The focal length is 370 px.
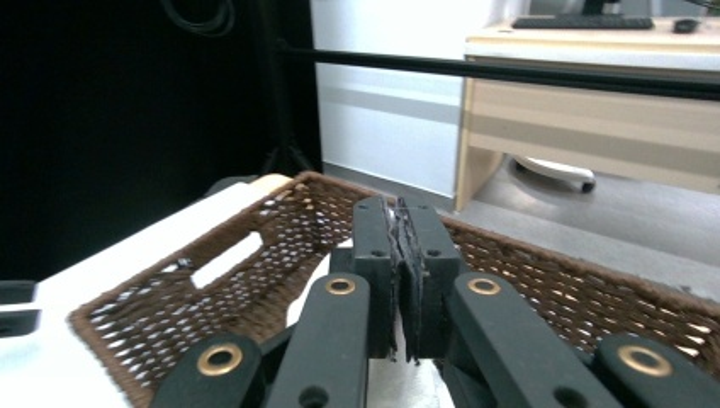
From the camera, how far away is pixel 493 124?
1.428 m

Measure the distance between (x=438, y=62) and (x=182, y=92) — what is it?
0.809 metres

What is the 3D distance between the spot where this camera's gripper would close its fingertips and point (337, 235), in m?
0.344

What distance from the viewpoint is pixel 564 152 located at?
1.323 m

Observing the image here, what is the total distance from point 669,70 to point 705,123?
20.4 cm

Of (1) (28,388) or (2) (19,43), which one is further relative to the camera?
(2) (19,43)

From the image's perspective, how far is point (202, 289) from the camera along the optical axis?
34.5 cm

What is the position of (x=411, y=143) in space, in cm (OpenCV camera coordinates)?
(22.9, -26.1, 161.3)

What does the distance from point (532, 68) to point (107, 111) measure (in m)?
1.146

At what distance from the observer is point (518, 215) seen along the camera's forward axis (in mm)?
1612

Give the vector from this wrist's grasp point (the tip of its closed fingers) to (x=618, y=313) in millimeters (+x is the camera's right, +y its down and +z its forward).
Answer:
(187, 76, 164)

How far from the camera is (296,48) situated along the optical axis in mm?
1350

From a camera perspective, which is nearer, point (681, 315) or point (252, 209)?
point (681, 315)

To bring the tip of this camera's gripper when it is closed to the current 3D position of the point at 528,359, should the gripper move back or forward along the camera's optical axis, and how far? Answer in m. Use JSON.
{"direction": "back", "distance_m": 0.060}

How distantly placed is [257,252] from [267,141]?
1.267m

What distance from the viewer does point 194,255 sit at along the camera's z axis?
332 mm

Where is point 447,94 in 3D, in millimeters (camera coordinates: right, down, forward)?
(341, -422, 1425)

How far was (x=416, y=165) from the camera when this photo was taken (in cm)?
165.2

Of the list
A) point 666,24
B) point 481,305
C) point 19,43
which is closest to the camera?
point 481,305

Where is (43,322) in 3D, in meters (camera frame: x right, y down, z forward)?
(-0.361, 0.135, 0.418)

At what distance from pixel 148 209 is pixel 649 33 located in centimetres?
166.8

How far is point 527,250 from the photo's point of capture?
0.993 feet

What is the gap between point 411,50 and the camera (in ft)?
4.566

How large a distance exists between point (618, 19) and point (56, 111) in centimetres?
171.2

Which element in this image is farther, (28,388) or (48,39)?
(48,39)

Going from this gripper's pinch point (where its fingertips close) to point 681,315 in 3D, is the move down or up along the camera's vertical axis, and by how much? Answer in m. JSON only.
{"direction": "down", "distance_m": 0.070}

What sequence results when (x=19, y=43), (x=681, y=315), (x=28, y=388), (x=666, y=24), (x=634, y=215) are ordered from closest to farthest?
(x=681, y=315) → (x=28, y=388) → (x=19, y=43) → (x=666, y=24) → (x=634, y=215)
